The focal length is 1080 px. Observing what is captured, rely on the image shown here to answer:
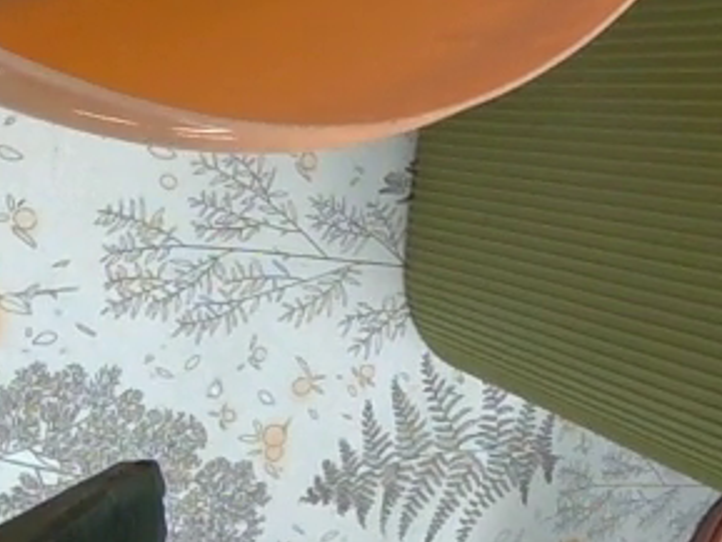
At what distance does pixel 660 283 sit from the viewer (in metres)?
0.35

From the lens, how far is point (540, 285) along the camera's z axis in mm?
410

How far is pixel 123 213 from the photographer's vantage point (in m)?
0.42

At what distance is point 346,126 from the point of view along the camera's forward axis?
17.5 centimetres

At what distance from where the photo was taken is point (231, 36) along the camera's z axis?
29.5cm

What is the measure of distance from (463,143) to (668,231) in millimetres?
129

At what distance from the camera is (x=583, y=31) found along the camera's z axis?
0.20 metres

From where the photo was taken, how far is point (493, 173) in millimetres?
438

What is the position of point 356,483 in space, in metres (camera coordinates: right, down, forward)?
(-0.001, 0.099, 0.495)

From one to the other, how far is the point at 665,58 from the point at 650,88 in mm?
11

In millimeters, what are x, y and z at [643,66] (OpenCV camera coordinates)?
(99, -71, 371)

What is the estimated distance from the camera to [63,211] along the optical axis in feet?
1.33

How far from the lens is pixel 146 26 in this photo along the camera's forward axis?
34.6 cm

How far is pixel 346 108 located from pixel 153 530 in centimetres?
7.9

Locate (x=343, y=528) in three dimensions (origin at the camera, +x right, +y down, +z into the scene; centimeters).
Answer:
(-0.7, 12.0, 49.6)

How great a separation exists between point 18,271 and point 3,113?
0.06 meters

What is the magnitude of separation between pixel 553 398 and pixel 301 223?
0.13 metres

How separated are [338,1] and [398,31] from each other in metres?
0.04
